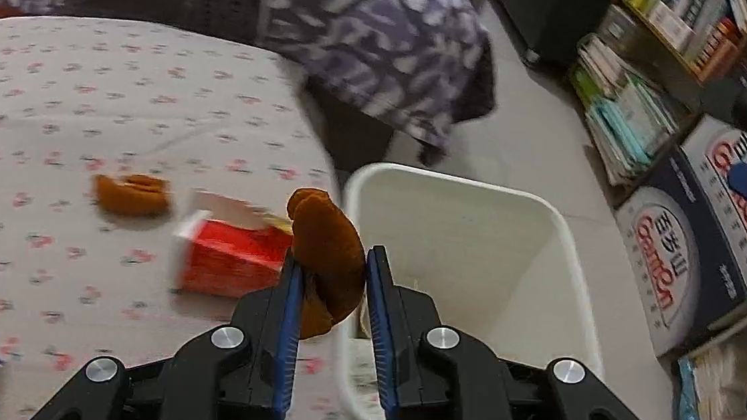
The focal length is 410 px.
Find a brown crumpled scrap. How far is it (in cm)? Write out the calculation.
Position in the image: (329, 249)
Edge pixels: (299, 264), (365, 255)
Size in pixels = √((365 - 299)² + (264 - 255)²) = 67 px
Actual size ≈ 1.8 cm
Distance from the camera = focal length · actual size / size in pixels = 410 · 1.8 / 67 = 11.0 cm
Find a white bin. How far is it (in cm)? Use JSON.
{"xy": [559, 249], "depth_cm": 35.3}
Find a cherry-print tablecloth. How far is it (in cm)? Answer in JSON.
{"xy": [70, 83], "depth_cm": 32.1}
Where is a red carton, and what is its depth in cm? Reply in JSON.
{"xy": [231, 260], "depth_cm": 22.0}
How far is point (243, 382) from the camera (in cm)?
6.9
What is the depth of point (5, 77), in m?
0.304
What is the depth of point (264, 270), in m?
0.222
